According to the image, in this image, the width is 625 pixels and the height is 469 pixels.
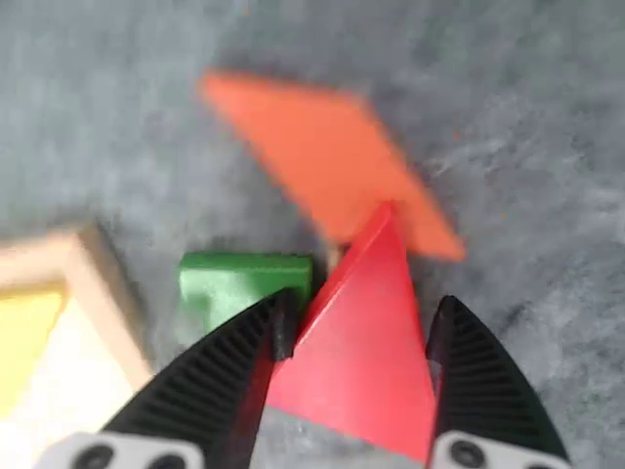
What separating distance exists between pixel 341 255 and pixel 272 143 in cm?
3.5

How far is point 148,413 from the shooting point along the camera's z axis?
0.267 feet

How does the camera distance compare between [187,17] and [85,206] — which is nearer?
[187,17]

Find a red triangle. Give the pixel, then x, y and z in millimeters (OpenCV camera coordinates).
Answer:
[366,342], at (15, 28, 111)

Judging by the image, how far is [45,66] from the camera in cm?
10.1

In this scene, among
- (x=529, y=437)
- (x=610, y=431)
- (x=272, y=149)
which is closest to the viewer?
(x=529, y=437)

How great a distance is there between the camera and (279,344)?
0.111 m

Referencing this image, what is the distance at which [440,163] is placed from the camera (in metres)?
0.105

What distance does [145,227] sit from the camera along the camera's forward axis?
0.118 metres

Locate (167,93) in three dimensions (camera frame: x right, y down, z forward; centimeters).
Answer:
(-3.2, -3.1, 10.2)

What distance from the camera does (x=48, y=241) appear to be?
4.46 inches

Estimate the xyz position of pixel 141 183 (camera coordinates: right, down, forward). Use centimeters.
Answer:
(-4.2, -1.2, 11.3)

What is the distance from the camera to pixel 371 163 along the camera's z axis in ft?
0.325

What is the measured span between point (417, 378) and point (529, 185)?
0.056 metres

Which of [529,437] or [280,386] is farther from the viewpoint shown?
[280,386]

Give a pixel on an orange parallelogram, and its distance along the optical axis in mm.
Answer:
(327, 156), 100 mm

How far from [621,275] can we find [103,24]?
14.0 centimetres

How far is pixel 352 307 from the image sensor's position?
0.107 metres
